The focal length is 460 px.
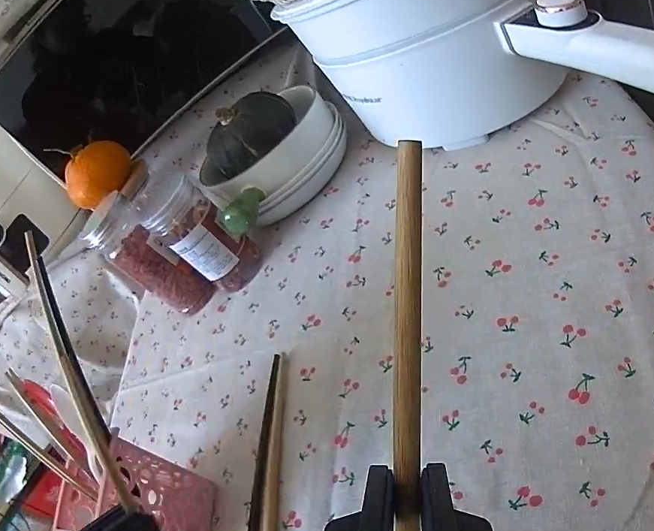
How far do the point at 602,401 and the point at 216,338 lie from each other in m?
0.34

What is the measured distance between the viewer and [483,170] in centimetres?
36.0

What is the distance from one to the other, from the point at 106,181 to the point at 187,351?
0.697ft

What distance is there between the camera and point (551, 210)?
297mm

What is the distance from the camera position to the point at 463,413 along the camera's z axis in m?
0.24

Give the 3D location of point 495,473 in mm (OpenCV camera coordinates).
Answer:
(87, 107, 211)

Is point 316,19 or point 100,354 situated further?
point 100,354

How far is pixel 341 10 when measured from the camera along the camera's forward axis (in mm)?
304

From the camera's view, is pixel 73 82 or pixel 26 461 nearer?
pixel 73 82

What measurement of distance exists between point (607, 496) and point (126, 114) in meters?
0.64

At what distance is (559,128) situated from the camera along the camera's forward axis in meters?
0.34

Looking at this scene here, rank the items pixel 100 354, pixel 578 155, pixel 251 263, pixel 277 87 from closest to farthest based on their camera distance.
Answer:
pixel 578 155 → pixel 251 263 → pixel 277 87 → pixel 100 354

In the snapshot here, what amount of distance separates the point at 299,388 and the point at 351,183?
21.3cm

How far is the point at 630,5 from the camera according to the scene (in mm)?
340

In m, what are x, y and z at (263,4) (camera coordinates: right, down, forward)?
(-0.095, -0.341, 0.532)

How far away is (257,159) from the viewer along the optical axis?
1.460 ft

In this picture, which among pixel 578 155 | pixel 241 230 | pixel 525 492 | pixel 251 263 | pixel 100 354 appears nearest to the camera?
pixel 525 492

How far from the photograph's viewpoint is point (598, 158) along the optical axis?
30.2cm

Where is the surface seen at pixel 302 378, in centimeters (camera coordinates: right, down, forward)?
(-1.9, 8.3, 33.4)

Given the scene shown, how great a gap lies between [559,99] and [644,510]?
346mm

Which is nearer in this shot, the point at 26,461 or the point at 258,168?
the point at 258,168

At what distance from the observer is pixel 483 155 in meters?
0.37

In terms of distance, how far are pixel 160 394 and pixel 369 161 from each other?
1.017 ft
